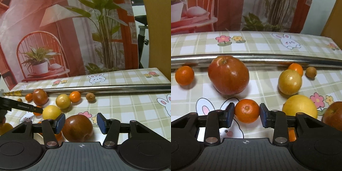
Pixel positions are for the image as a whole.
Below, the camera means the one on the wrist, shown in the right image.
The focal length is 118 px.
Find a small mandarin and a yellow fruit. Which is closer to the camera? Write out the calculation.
Small mandarin: at (247, 111), depth ≈ 14.1 cm
Yellow fruit: at (289, 82), depth ≈ 18.8 cm
Depths: 14.1 < 18.8
Closer: small mandarin
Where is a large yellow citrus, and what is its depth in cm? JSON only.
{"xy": [299, 107], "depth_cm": 14.6}
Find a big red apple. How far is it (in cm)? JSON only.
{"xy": [229, 75], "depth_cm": 16.8}
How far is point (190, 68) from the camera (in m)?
0.191
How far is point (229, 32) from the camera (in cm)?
33.6
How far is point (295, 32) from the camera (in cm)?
60.8
